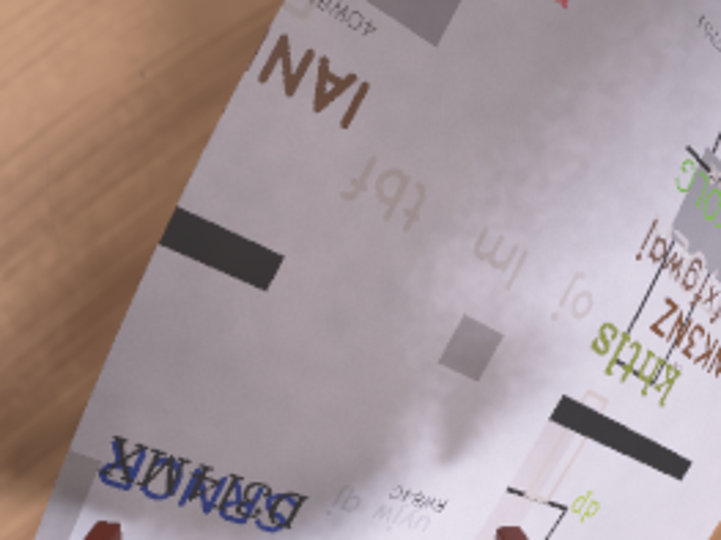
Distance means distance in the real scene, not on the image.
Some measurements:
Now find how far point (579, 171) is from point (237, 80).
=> 7.5 centimetres
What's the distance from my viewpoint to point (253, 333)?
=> 11.7 centimetres
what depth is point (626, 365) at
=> 15.7 centimetres
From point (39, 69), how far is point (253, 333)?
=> 5.9 centimetres
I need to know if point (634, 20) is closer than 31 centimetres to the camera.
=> yes
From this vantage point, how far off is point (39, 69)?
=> 9.3 centimetres
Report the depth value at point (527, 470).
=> 15.3 centimetres
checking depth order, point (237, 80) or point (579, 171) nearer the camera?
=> point (237, 80)
